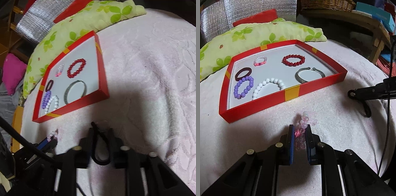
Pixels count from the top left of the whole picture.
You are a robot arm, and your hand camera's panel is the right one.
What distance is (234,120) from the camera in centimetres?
12.9

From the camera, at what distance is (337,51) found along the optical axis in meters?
0.364

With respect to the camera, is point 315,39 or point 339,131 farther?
point 315,39

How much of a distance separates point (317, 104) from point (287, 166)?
109 millimetres

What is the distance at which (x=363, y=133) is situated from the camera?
4.78 inches

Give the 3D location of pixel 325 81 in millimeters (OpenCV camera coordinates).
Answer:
(51, -32, 167)

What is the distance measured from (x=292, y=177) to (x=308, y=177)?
20mm

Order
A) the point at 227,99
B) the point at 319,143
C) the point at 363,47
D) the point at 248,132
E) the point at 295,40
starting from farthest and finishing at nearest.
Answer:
the point at 363,47, the point at 295,40, the point at 227,99, the point at 248,132, the point at 319,143

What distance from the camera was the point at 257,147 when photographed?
108mm

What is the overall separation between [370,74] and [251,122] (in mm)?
389

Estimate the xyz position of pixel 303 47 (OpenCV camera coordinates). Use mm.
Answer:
(20, -191, 309)

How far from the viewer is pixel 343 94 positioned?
0.571ft

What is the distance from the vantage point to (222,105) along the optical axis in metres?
0.121

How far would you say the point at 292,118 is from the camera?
0.139 meters

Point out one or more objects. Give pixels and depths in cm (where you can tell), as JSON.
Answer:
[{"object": "basket", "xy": [328, 4]}, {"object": "green flowered pillow", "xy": [241, 39], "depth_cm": 26.8}, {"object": "red cushion", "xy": [256, 18]}, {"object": "red tray", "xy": [292, 94], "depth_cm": 15.2}, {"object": "silver cuff", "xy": [310, 74], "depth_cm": 20.4}, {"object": "pink-and-clear bead bracelet", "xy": [303, 120]}]

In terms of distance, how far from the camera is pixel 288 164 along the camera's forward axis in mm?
63

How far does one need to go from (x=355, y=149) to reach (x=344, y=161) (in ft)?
0.235

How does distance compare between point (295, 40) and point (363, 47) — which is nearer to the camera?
point (295, 40)
